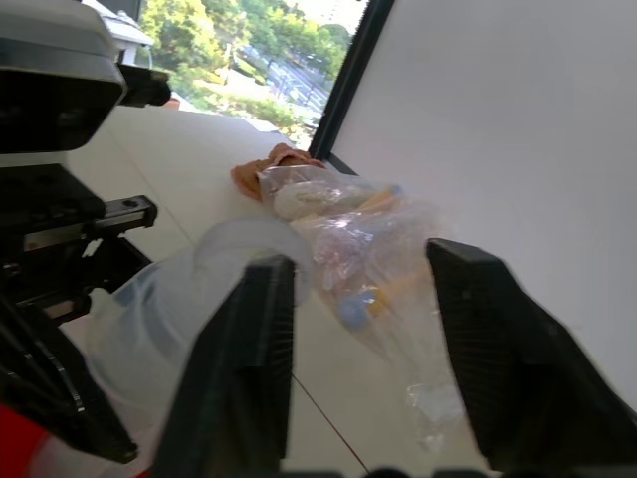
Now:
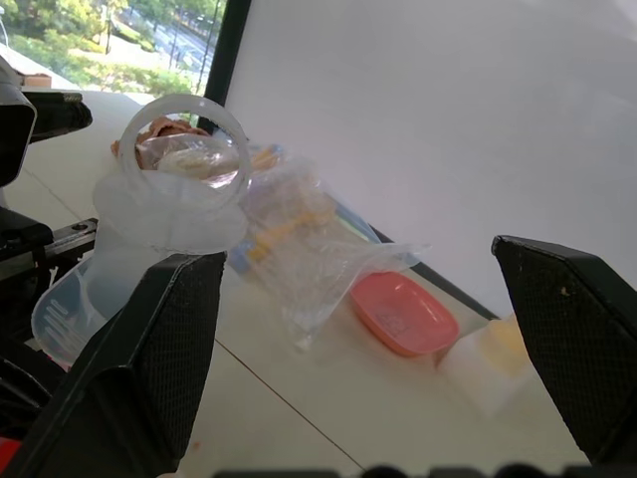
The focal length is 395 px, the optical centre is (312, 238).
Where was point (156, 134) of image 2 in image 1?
[277, 163]
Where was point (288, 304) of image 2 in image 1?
[412, 379]
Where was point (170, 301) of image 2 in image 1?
on the gripper
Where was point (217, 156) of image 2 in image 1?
[337, 193]
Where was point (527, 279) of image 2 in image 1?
on the gripper
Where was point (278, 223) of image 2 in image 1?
[399, 275]
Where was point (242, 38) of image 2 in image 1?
[366, 73]
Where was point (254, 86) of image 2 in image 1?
[373, 121]
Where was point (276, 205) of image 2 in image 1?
[397, 254]
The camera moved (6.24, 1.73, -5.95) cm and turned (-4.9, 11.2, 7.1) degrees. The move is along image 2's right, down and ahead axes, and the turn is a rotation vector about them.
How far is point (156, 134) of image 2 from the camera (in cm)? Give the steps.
Match in image 1: (277, 163)
Lens distortion: small
Corrected for the turn = (277, 163) rotated by (4.9, -11.2, -7.1) degrees = (183, 134)
Parallax in x = 183 - 156 = 27 px
Pixels from centre = 183 - 312 = -129 px
Depth = (focal length · move right - pixels from centre · move ahead) / parallax = (395 · 6.24 - (-129) · (-5.95)) / 27 = (2464.8 - 767.55) / 27 = 1697.25 / 27 = 62.9 cm
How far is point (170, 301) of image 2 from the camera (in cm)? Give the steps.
Match in image 1: it moves with the camera, so can't triangulate
Estimated depth ≈ 6.9 cm
